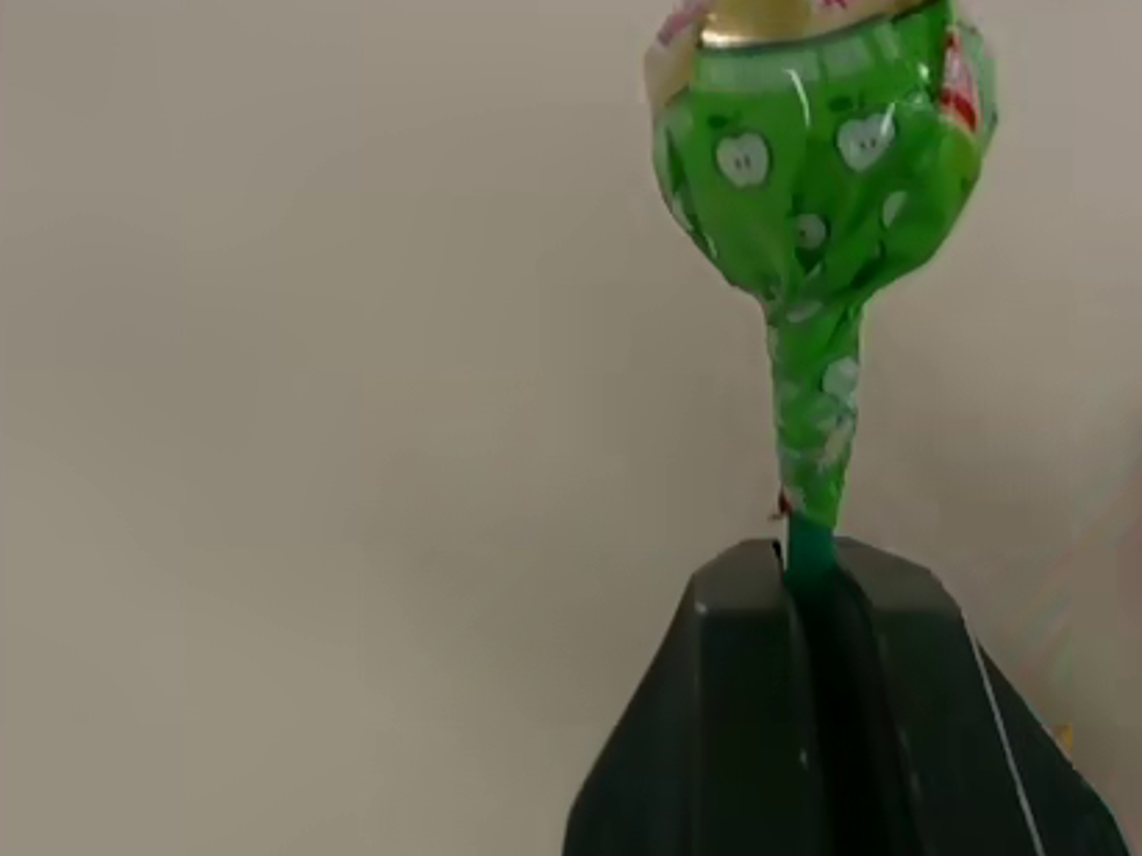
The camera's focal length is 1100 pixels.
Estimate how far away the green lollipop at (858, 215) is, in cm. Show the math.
Real size ≈ 2.2 cm
Edges: (719, 271), (982, 166)
Apparent size = √((982 - 719)² + (271 - 166)²) = 283 px
Depth = focal length · real size / apparent size = 1100 · 2.2 / 283 = 8.6 cm
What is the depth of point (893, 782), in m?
0.065
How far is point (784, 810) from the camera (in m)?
0.062
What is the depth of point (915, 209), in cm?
8.4
